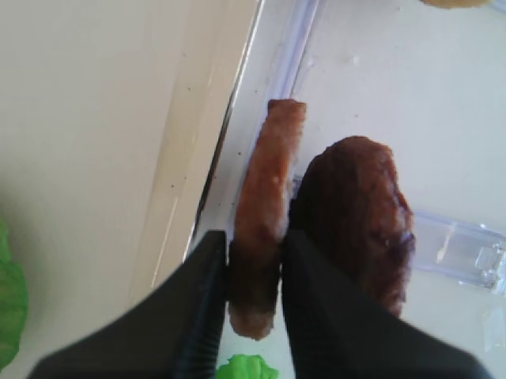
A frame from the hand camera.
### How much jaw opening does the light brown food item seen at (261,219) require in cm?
1.5 centimeters

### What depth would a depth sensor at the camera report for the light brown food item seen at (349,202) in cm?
13.5 centimeters

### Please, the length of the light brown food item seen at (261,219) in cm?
7.5 centimeters

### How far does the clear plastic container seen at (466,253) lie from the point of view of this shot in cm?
22.9 centimeters

